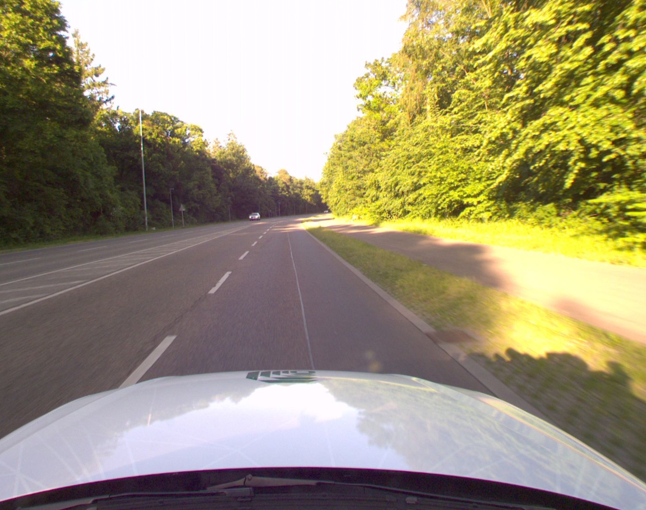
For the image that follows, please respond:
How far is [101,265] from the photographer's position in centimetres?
1306

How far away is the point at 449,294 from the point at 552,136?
729 cm

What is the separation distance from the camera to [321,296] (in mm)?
7892

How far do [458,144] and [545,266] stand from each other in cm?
1534

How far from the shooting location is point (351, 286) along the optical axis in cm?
910

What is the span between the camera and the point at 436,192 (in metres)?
21.9

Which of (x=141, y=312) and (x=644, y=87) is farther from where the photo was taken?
(x=644, y=87)

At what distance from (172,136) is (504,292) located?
6778 centimetres

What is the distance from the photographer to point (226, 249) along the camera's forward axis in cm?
1814

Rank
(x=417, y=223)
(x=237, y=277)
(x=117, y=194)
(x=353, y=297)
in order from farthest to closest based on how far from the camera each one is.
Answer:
1. (x=117, y=194)
2. (x=417, y=223)
3. (x=237, y=277)
4. (x=353, y=297)

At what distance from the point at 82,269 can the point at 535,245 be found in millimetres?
14029

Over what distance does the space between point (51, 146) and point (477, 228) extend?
2509 cm

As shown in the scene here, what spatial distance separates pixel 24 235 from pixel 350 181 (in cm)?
3436

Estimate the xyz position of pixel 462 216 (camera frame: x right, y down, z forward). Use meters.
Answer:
(8.03, -2.30, 25.92)

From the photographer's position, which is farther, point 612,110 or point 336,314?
point 612,110

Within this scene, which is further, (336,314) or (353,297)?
(353,297)

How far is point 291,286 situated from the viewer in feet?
29.4

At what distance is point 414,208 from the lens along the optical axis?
103ft

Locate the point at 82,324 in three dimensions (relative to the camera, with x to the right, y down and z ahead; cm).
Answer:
(-355, 100, 597)

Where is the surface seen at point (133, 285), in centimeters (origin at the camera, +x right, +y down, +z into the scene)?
(-430, 69, 923)

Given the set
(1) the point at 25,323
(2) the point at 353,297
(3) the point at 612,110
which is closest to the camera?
(1) the point at 25,323

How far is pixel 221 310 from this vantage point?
22.6 ft

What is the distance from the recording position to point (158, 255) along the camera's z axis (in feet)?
52.9
